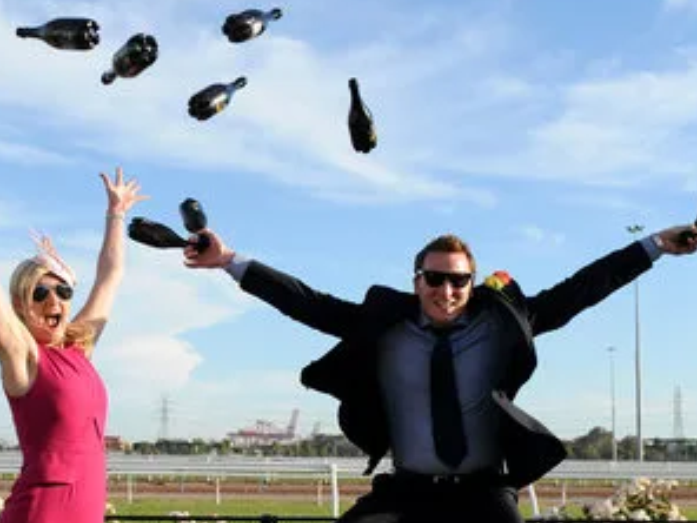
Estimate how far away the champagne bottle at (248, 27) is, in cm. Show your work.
Opposite edges: (221, 33), (283, 12)
Physical span: about 26.1 cm
Span in the image = sqrt((283 - 221)^2 + (33 - 12)^2) = 65 px
Focal length: about 1260 px
Depth = focal length * physical span / span in the image = 1260 * 26.1 / 65 = 505.9 cm
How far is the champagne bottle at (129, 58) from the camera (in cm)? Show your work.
Opposite edges: (152, 35), (103, 85)
Physical span: about 26.7 cm
Span in the image = sqrt((152 - 103)^2 + (85 - 35)^2) = 70 px
Depth = focal length * physical span / span in the image = 1260 * 26.7 / 70 = 480.6 cm
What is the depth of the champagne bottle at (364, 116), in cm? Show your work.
Opposite edges: (352, 77), (367, 154)
Physical span: about 30.5 cm
Span in the image = sqrt((367 - 352)^2 + (154 - 77)^2) = 78 px
Depth = focal length * physical span / span in the image = 1260 * 30.5 / 78 = 492.7 cm
